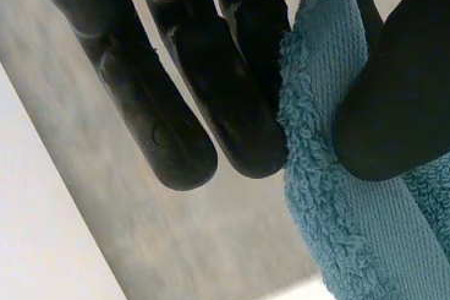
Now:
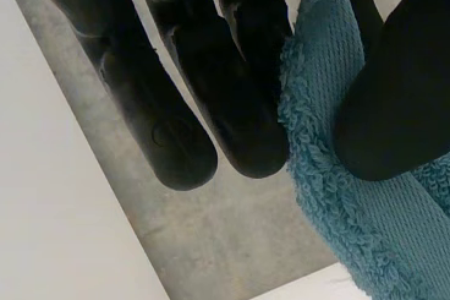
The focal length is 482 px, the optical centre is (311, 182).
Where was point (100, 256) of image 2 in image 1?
[68, 281]
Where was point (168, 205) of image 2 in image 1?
[136, 227]
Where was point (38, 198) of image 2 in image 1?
[5, 228]
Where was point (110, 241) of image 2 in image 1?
[78, 265]
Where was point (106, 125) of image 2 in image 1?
[75, 148]
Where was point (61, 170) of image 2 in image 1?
[28, 197]
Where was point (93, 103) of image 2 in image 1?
[61, 127]
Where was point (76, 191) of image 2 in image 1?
[43, 217]
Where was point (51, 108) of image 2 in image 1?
[19, 134]
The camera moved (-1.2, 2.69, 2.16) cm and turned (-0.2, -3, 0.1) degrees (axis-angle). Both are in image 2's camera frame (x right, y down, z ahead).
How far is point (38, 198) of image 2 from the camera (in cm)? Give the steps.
In image 1: (5, 228)
Lens distortion: small
With the camera's turn undone = (5, 228) rotated by (0.2, 3, -0.1) degrees = (39, 225)
Parallax in y = 225 - 198 = 27 px
Pixels from centre = 225 - 182 = 43 px
Depth = (focal length * move down - pixels from centre * move ahead) / parallax = (482 * 2.69 - 43 * 2.16) / 27 = (1296.58 - 92.88) / 27 = 1203.7 / 27 = 44.6 cm
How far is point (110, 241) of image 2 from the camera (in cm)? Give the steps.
In image 1: (78, 265)
Lens distortion: small
With the camera's turn undone = (78, 265) rotated by (0.2, 3, -0.1) degrees = (109, 262)
Parallax in y = 262 - 241 = 21 px
Pixels from centre = 262 - 182 = 80 px
Depth = (focal length * move down - pixels from centre * move ahead) / parallax = (482 * 2.69 - 80 * 2.16) / 21 = (1296.58 - 172.8) / 21 = 1123.78 / 21 = 53.5 cm
